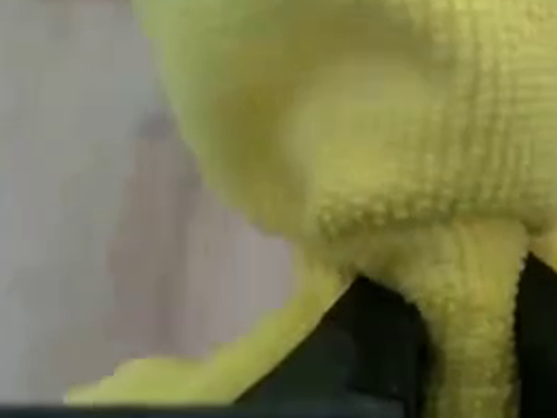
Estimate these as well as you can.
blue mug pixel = Not in frame
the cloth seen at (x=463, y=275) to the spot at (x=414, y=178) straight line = 1.3 centimetres
